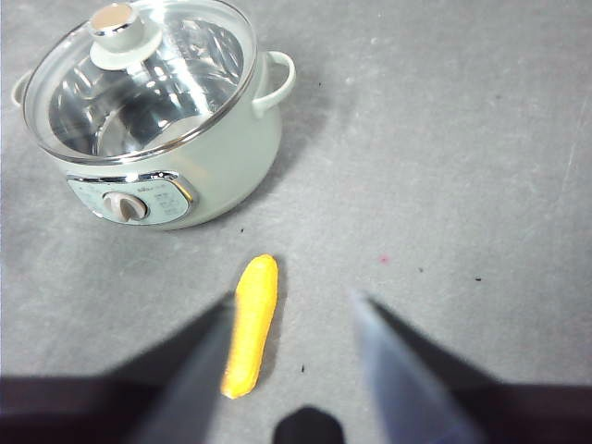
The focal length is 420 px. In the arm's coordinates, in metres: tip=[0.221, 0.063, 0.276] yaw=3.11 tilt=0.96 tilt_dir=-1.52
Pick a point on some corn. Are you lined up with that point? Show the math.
Corn: pixel (251, 320)
Spot straight below the gripper: (339, 425)
Error right in the image ≈ -0.074 m
Error up in the image ≈ 0.080 m
Image right, in the arm's axes = (cos(yaw), sin(yaw)) = (cos(3.11), sin(3.11)) = (-1.000, 0.032)
Image up, in the arm's axes = (-sin(yaw), cos(yaw)) = (-0.032, -1.000)
Move = error right * image right + error up * image up = -0.074 * (-1.000, 0.032) + 0.080 * (-0.032, -1.000) = (0.071, -0.082) m
Goal = tip + move = (0.221, 0.063) + (0.071, -0.082) = (0.292, -0.019) m
Length of the move = sqrt(0.071^2 + (-0.082)^2) = 0.108 m
Lined up (within 0.02 m)? 0.108 >= 0.02, so no
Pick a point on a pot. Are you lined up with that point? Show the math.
Pot: pixel (212, 175)
Spot straight below the gripper: (339, 425)
Error right in the image ≈ -0.108 m
Error up in the image ≈ 0.205 m
Image right, in the arm's axes = (cos(yaw), sin(yaw)) = (cos(3.11), sin(3.11)) = (-1.000, 0.032)
Image up, in the arm's axes = (-sin(yaw), cos(yaw)) = (-0.032, -1.000)
Move = error right * image right + error up * image up = -0.108 * (-1.000, 0.032) + 0.205 * (-0.032, -1.000) = (0.101, -0.208) m
Goal = tip + move = (0.221, 0.063) + (0.101, -0.208) = (0.322, -0.145) m
Length of the move = sqrt(0.101^2 + (-0.208)^2) = 0.231 m
Lined up (within 0.02 m)? 0.231 >= 0.02, so no
